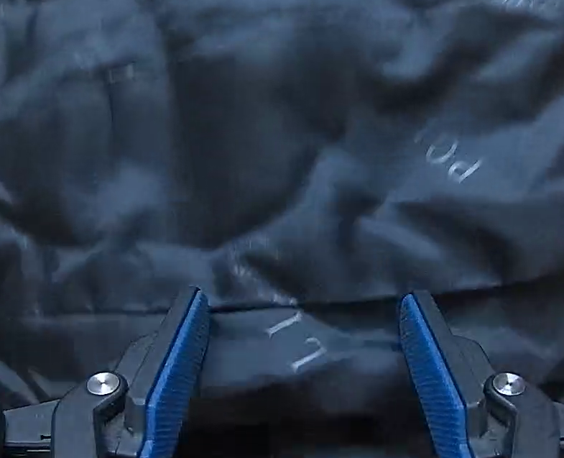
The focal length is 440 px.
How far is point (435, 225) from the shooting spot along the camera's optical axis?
12.0 cm

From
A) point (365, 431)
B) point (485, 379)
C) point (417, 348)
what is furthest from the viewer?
point (365, 431)

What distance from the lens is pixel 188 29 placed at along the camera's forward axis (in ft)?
0.48

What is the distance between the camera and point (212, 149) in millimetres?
138

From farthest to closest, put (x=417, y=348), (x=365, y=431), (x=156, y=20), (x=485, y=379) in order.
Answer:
1. (x=156, y=20)
2. (x=365, y=431)
3. (x=417, y=348)
4. (x=485, y=379)

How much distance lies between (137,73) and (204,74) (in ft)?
0.09

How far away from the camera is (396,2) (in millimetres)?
134

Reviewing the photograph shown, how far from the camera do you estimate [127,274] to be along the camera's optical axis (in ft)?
0.44

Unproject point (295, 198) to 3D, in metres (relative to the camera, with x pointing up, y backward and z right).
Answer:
(0.009, -0.133, 0.004)

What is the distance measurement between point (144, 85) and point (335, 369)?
0.11 m

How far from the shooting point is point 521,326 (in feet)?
0.37

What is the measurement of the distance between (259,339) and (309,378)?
0.02 meters

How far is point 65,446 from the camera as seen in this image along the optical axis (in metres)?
0.06

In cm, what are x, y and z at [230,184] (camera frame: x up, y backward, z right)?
(1.4, -13.6, -1.6)

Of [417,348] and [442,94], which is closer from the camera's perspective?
[417,348]

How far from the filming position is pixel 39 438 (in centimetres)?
6.7

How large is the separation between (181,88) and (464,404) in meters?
0.13

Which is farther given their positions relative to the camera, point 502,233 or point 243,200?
point 243,200

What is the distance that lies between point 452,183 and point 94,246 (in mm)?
115

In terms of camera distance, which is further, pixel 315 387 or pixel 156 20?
pixel 156 20

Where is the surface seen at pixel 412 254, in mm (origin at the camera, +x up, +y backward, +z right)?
(-8, -121, 36)

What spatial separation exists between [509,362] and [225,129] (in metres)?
0.11

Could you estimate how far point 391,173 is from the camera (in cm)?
12.9
